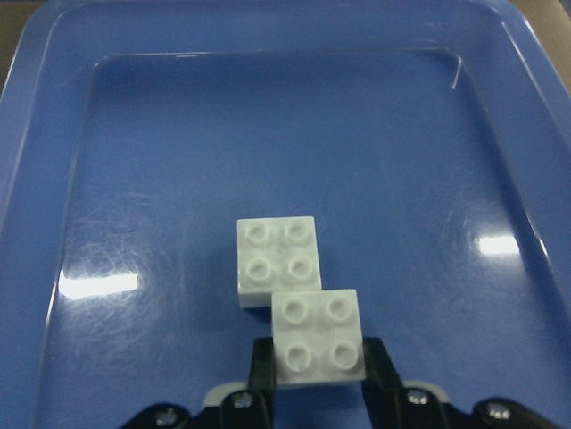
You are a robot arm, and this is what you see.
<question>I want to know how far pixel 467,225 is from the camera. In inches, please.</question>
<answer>7.7 inches.</answer>
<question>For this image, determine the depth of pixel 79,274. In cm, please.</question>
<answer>17.0 centimetres.</answer>
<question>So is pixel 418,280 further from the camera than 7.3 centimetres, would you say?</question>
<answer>Yes.</answer>
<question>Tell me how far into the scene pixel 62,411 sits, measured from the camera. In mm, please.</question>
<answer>146 millimetres.</answer>
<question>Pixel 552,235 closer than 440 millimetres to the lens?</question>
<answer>Yes.</answer>
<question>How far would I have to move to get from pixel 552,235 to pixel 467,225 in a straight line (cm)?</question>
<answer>3.7 centimetres.</answer>
